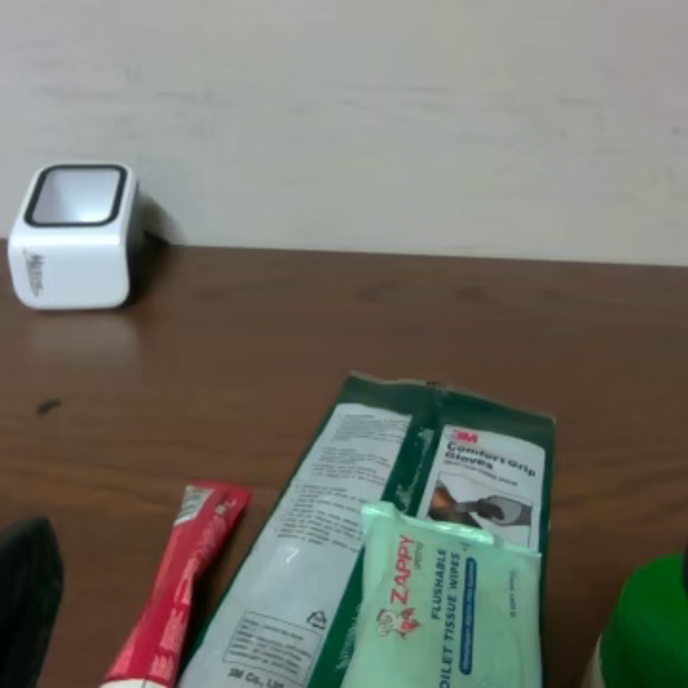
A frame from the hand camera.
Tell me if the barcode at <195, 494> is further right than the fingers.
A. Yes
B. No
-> B
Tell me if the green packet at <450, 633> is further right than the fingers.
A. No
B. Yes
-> B
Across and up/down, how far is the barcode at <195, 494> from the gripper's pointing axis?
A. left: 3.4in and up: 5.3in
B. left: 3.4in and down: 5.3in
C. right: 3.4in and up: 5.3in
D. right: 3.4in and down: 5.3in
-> B
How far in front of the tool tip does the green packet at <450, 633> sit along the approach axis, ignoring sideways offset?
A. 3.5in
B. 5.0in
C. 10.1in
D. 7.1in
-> A
